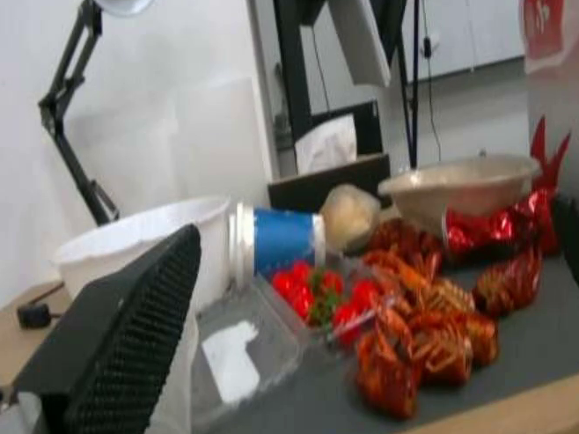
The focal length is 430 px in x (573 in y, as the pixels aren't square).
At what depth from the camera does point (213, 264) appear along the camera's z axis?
1.833 ft

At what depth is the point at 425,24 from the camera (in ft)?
8.434

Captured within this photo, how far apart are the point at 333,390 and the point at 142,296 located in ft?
0.913

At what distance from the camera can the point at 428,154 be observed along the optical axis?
118.05 inches

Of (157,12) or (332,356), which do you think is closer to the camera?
(332,356)

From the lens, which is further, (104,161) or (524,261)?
(104,161)

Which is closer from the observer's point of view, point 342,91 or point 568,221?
point 568,221

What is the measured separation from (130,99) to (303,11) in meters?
0.674

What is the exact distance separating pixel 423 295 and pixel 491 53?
104.21 inches

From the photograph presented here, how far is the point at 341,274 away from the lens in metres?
0.491

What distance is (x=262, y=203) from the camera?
86.8 cm

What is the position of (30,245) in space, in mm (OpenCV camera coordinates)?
(-510, 41, 906)

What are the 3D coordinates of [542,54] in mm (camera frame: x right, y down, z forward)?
(344, -166, 541)

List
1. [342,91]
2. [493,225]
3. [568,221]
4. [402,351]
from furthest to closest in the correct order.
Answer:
1. [342,91]
2. [493,225]
3. [402,351]
4. [568,221]

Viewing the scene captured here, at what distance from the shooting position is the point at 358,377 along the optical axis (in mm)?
319

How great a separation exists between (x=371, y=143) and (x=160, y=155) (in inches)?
83.14

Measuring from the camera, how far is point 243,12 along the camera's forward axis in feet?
2.769

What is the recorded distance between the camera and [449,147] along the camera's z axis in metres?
3.005

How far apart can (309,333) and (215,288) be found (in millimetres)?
227

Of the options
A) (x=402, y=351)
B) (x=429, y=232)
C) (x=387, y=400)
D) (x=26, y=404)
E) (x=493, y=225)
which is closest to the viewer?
(x=26, y=404)

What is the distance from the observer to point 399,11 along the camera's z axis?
142.2cm

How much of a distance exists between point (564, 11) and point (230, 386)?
1.633 ft

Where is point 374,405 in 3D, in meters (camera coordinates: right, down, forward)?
(0.063, 0.104, 0.315)
